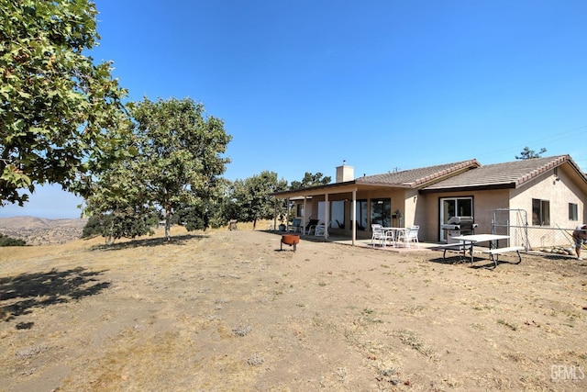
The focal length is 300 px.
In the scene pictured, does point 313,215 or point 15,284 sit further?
point 313,215

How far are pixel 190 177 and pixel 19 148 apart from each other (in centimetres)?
897

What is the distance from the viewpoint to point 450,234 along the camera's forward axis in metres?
13.3

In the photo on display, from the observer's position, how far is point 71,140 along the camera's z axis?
16.9 feet

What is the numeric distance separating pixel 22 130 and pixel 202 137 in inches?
440

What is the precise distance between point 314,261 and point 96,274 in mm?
6309

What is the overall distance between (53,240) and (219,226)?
136ft

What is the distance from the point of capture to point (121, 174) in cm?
1277

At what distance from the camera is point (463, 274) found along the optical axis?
25.8 feet

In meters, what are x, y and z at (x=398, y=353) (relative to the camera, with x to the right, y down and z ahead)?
(1.25, 1.88, 3.53)

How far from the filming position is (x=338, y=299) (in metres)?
5.71

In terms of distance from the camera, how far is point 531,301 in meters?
5.53

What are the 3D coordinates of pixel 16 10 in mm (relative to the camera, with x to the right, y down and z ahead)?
(-3846, -2568, 4113)

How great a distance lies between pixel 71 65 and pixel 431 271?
9102mm

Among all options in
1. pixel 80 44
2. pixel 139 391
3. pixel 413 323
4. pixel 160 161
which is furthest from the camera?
pixel 160 161

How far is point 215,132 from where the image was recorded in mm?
15727

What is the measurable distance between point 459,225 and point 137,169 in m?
14.4

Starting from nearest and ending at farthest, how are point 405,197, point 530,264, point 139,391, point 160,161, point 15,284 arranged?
point 139,391, point 15,284, point 530,264, point 160,161, point 405,197

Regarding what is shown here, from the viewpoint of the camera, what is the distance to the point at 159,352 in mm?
3578

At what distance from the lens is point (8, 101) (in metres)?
3.78

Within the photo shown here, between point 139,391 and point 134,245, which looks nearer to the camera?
point 139,391

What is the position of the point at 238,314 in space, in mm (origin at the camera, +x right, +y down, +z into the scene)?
(-899, 1950, 4891)

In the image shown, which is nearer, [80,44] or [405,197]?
[80,44]
